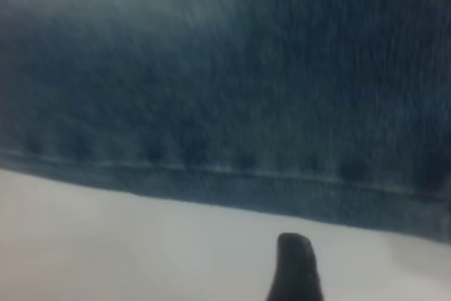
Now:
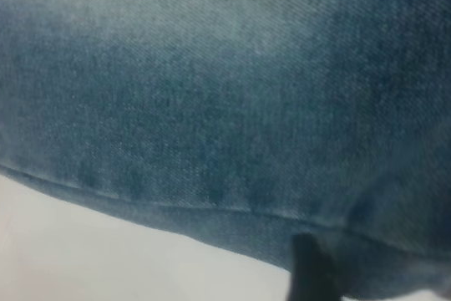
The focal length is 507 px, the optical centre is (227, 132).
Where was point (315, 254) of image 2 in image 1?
on the gripper
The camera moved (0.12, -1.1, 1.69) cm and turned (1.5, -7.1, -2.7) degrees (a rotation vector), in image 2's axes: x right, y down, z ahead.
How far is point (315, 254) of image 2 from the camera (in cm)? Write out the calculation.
Same point in image 1: it moves with the camera, so can't triangulate
Estimated depth ~ 11.0 cm
